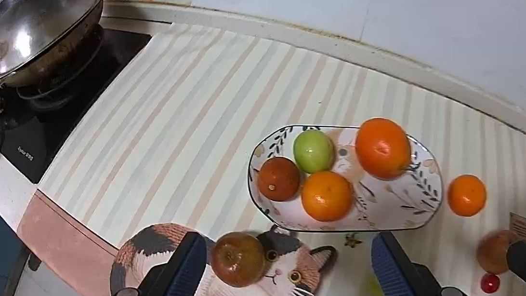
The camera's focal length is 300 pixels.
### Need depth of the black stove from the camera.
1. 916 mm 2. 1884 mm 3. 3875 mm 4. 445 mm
4

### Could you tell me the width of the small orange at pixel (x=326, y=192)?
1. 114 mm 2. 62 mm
2

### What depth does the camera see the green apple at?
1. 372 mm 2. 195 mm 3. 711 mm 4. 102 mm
1

